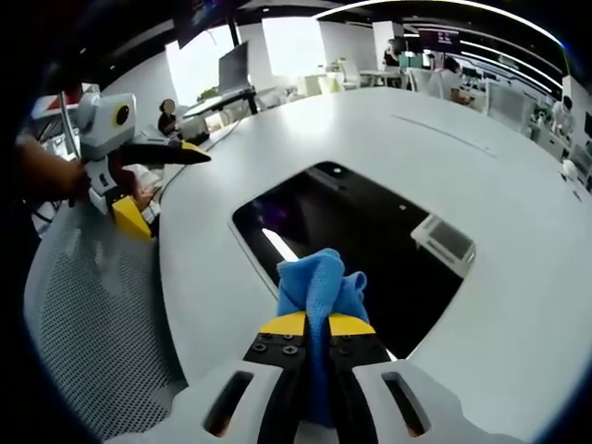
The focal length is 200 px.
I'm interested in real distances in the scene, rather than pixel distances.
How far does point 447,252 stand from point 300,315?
0.449 ft

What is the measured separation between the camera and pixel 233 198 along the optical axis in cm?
25.6

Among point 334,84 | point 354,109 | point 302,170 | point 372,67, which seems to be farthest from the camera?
point 372,67

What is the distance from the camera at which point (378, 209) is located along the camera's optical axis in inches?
7.47

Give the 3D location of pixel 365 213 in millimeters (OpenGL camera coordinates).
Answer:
(57, 13, -189)

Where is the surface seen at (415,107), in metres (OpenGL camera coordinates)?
(0.357, 0.396, -0.489)

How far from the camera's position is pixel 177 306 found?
0.150 metres

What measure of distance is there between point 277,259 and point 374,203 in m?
0.113

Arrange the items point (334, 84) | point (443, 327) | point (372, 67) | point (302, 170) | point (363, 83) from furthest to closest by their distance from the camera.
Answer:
point (372, 67)
point (334, 84)
point (363, 83)
point (302, 170)
point (443, 327)

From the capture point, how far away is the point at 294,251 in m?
0.173

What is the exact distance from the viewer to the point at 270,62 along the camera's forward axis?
3.482 meters

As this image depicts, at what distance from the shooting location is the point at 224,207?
0.245 metres

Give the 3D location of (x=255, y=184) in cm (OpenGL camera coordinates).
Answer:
(-7.6, 6.0, -26.9)

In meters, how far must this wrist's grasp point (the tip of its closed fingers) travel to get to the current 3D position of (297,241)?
0.069

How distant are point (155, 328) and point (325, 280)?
0.588 ft

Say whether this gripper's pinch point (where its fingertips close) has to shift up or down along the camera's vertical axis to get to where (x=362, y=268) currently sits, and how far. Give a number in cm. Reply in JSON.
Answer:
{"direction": "up", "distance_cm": 2.2}

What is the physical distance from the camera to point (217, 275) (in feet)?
0.561

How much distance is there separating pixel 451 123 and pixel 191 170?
0.690 metres

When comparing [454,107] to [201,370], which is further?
[454,107]

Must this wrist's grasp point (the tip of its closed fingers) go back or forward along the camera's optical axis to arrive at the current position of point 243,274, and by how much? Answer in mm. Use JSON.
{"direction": "forward", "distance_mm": 41}

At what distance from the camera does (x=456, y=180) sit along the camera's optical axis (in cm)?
21.0

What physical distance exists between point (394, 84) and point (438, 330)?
4.658m

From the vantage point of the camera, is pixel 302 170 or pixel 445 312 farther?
pixel 302 170

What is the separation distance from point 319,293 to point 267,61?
17.646 ft

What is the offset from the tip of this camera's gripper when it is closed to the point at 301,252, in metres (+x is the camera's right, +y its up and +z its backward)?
(-0.018, 0.032, -0.042)

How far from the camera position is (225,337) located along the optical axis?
128 mm

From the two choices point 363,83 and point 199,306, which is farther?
point 363,83
